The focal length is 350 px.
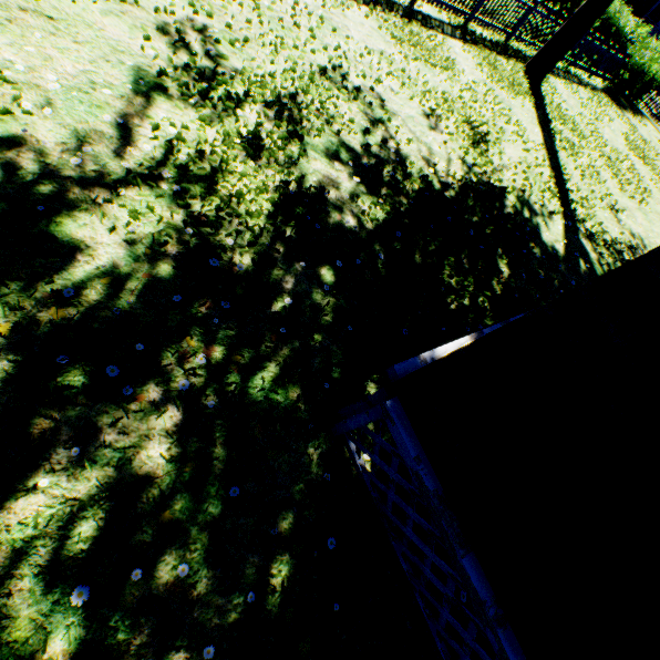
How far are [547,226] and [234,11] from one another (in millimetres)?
7125

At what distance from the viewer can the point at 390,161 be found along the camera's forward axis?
5.84m

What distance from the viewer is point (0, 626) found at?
1.98 metres

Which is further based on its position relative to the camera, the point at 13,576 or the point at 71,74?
the point at 71,74

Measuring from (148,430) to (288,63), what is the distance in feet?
19.8

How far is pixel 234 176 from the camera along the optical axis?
4067 millimetres

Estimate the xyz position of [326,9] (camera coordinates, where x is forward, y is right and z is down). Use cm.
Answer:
(727, -9, -675)

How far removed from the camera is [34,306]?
2683 mm

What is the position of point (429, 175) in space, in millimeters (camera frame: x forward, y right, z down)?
(6065, 1700, -2673)

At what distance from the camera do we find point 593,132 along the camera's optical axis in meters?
12.7

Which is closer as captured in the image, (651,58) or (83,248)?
(83,248)

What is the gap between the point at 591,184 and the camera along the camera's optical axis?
982 cm

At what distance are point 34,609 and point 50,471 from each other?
29.5 inches

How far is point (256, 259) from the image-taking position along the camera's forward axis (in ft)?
12.4

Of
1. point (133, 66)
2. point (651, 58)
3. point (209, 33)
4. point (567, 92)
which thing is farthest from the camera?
point (651, 58)

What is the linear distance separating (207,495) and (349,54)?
7.97 m

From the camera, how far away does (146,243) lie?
331cm

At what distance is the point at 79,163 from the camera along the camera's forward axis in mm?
3335

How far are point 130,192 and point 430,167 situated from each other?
5.01 m

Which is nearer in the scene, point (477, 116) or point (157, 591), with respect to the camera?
point (157, 591)

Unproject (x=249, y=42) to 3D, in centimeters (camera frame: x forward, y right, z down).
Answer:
(549, -128, -457)

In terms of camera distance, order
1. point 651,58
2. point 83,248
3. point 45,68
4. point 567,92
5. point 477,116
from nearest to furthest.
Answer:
1. point 83,248
2. point 45,68
3. point 477,116
4. point 567,92
5. point 651,58

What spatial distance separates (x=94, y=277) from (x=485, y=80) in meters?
11.6
